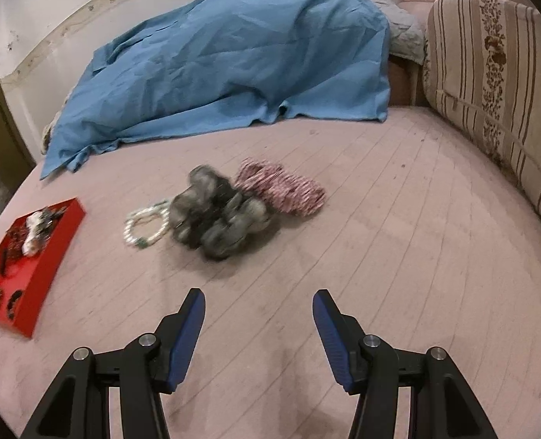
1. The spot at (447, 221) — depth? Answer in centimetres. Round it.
approx. 22 cm
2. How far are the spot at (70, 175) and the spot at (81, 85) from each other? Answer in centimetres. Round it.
approx. 42 cm
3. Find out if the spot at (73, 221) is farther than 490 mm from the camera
no
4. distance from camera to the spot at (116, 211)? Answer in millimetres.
approx. 305 mm
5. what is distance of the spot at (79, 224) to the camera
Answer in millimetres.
approx. 294 mm
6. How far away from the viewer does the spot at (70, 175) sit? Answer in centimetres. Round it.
approx. 45 cm
